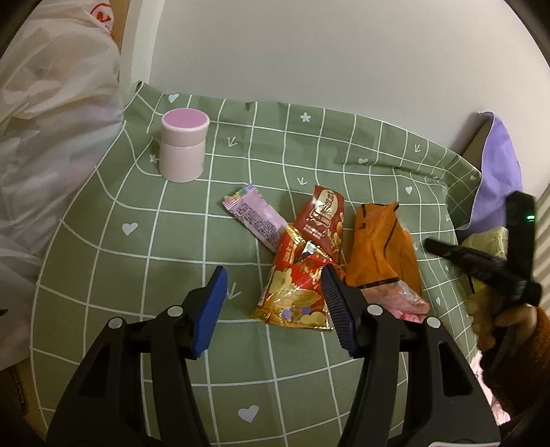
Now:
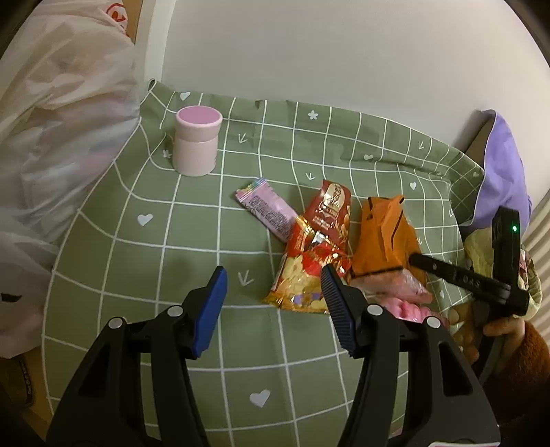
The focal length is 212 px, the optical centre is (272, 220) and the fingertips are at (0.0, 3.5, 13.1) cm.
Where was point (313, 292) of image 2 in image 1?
[304, 306]
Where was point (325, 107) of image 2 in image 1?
[318, 109]
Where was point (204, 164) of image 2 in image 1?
[190, 170]
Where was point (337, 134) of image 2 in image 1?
[330, 137]
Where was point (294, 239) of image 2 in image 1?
[283, 250]
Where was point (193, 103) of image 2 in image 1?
[180, 105]
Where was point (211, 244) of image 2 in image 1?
[197, 255]
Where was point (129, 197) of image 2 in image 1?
[114, 205]
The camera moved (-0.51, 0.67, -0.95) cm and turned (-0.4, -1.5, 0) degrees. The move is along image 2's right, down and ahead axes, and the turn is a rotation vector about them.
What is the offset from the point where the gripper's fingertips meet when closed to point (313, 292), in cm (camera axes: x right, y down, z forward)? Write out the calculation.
Match in image 1: (304, 306)
Lens distortion: too large to triangulate
Depth ≈ 15.2 cm
Right of the camera ≈ 3.1 cm
Down from the camera ≈ 5.4 cm
From the fingertips = (right, down, depth) - fingertips = (3.1, 5.4, 15.2) - (0.0, 3.5, 13.1) = (3.1, 1.9, 2.1) cm
If I closed now, would that point be between the fingertips? no
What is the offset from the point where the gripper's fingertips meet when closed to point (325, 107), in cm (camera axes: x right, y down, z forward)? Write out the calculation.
Match in image 1: (318, 109)
Lens distortion: too large to triangulate
Depth ≈ 26.6 cm
Right of the camera ≈ 7.5 cm
Down from the camera ≈ -16.1 cm
From the fingertips = (right, down, depth) - fingertips = (7.5, -16.1, 26.6) - (0.0, 3.5, 13.1) = (7.5, -19.6, 13.5) cm
If I closed now, would that point be between the fingertips? no
